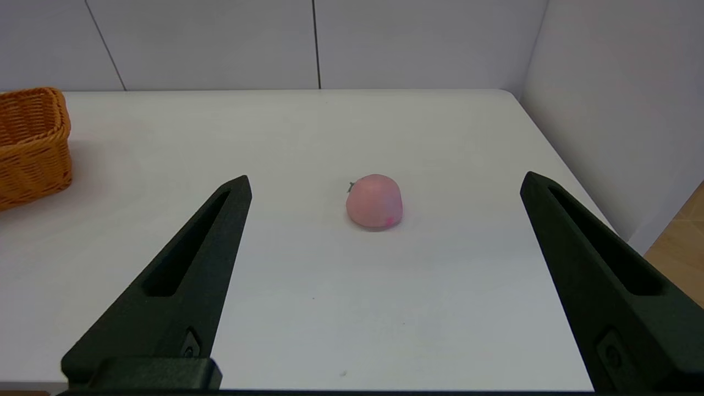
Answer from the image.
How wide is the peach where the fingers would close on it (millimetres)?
63

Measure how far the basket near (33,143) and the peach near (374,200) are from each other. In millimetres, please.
410

